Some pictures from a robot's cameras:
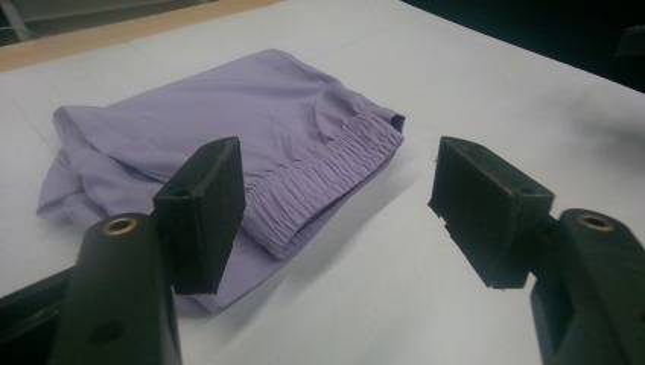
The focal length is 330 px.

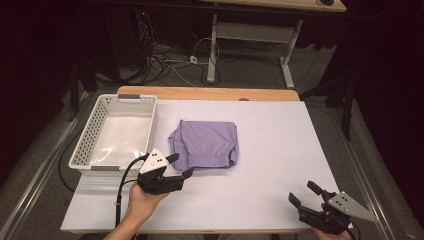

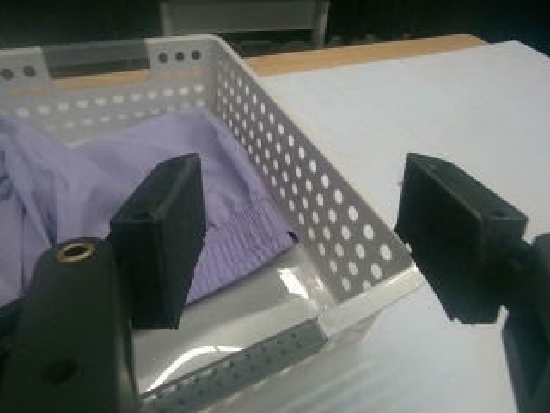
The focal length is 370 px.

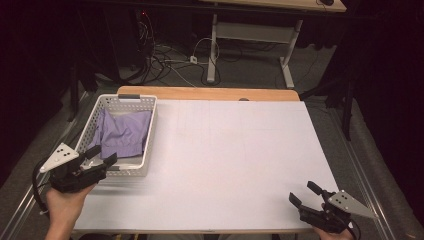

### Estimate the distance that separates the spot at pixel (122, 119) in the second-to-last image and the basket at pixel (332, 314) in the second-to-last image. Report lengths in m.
approx 0.284 m

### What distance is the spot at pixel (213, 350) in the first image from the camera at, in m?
It's roughly 0.160 m from the lens.

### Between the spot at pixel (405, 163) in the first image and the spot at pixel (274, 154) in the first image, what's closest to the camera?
The spot at pixel (274, 154) in the first image, it seems.

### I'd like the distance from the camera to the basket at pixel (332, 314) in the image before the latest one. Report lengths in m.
I'd say 0.148 m.

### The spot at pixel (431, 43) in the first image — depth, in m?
The depth is 0.445 m.

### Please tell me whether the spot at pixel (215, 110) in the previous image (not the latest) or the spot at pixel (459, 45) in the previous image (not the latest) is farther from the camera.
My answer is the spot at pixel (459, 45) in the previous image (not the latest).

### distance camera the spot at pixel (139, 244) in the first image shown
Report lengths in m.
About 0.067 m.

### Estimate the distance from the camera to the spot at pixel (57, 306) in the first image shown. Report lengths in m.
That's 0.064 m.

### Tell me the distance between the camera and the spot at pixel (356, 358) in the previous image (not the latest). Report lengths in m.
Estimated at 0.221 m.

